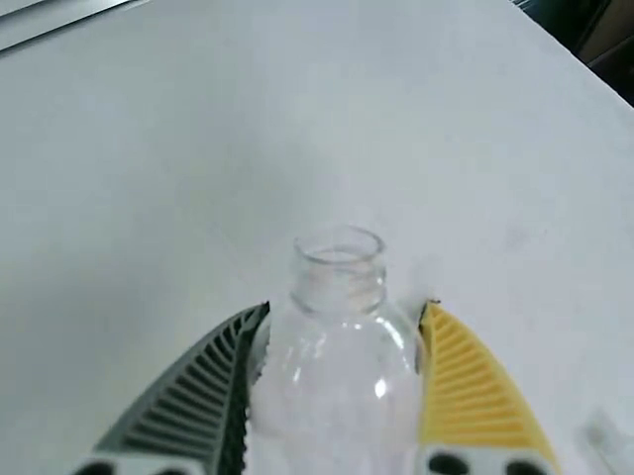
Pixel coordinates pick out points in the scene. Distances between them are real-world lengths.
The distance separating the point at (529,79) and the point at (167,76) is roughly 247 mm.
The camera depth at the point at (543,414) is 230 mm.
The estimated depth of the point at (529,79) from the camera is 315 mm.
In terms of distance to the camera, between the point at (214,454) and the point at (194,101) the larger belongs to the point at (194,101).
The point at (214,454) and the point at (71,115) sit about 261 mm from each other.
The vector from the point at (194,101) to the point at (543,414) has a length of 269 mm.
